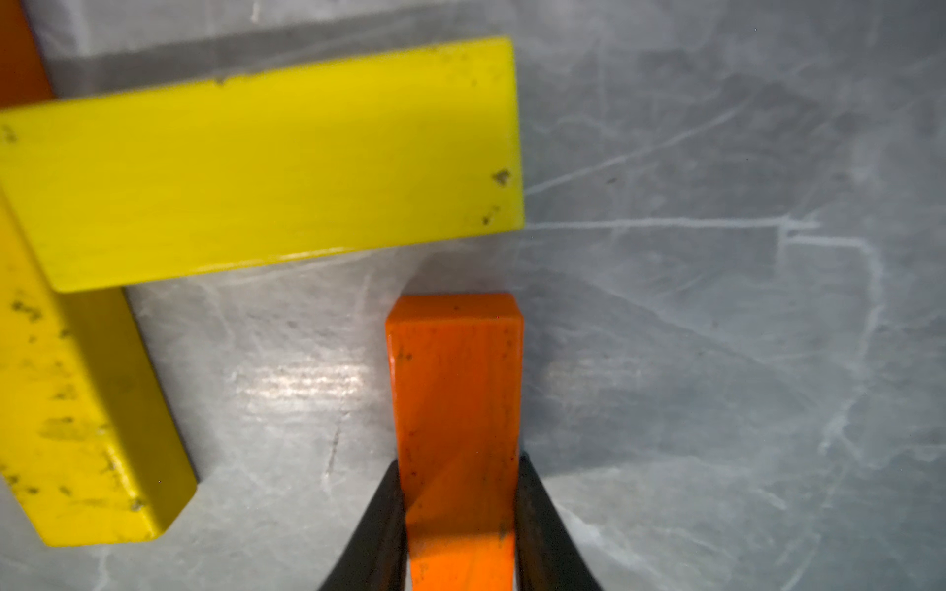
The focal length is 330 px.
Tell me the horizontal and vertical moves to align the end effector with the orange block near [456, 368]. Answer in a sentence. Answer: You'd go 0.002 meters to the left and 0.042 meters up.
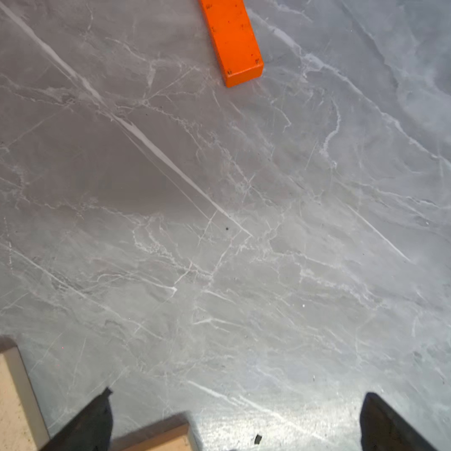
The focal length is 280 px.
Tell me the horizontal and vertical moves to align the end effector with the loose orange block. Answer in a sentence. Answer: You'd go 0.004 meters to the left and 0.122 meters up.
